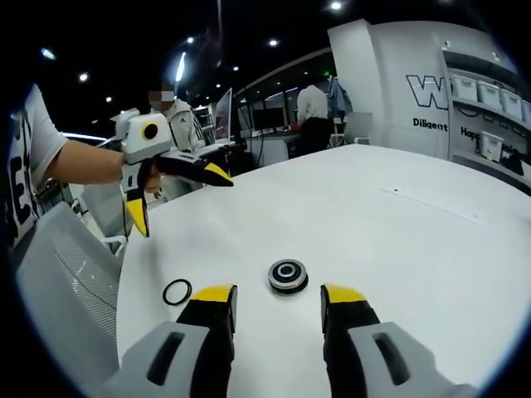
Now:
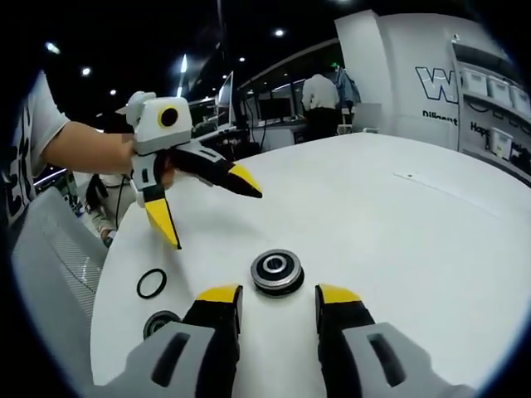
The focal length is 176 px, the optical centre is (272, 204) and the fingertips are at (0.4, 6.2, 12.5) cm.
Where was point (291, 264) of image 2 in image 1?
[299, 270]
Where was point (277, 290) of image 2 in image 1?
[288, 290]
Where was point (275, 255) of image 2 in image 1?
[287, 264]
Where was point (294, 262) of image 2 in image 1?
[301, 269]
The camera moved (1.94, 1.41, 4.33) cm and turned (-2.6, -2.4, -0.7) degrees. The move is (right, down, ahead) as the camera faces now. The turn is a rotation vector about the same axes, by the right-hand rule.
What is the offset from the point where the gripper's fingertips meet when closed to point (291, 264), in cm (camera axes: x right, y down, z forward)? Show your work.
Same point in image 1: (299, 270)
Lens distortion: too large to triangulate
Depth by eye ≈ 13.6 cm
Right of the camera ≈ 1.5 cm
Down from the camera ≈ 4.8 cm
Offset = (right, down, depth) - fingertips = (1.5, 4.8, 13.6) - (0.4, 6.2, 12.5) = (1.1, -1.4, 1.1) cm
Would the fingertips close on that exact spot? maybe
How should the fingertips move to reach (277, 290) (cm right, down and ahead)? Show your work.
Same point in image 1: (288, 290)
Lens distortion: too large to triangulate
Depth by eye ≈ 12.2 cm
Right of the camera ≈ 0.4 cm
Down from the camera ≈ 6.5 cm
Offset = (right, down, depth) - fingertips = (0.4, 6.5, 12.2) - (0.4, 6.2, 12.5) = (0.0, 0.3, -0.3) cm
Would the fingertips close on that exact spot? yes
